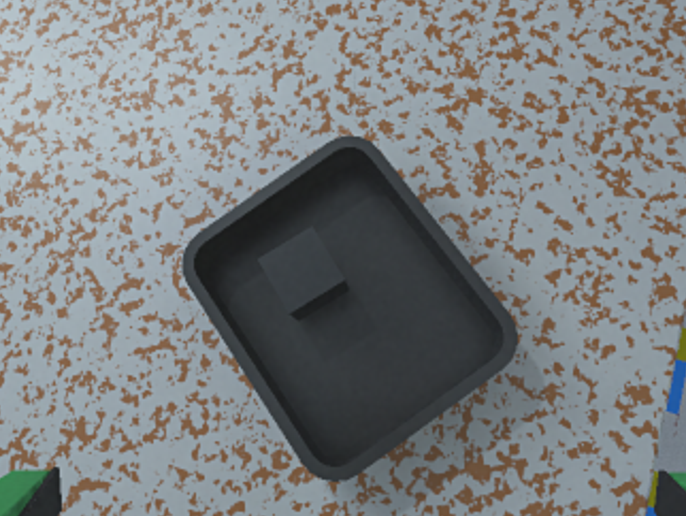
Which is nearer in depth, the spot at pixel (629, 410) or the spot at pixel (24, 156)? -> the spot at pixel (629, 410)
How far is the tray at pixel (363, 333) from where the picture was taken? I need it in centimeters. -> 33.5 centimetres
What's the range from the camera to the spot at pixel (478, 461)? I need it in centimeters. -> 32.1 centimetres
Using depth, how far is the tray at pixel (363, 333) from the spot at pixel (463, 427)? I need it in centimeters. -> 6.8 centimetres
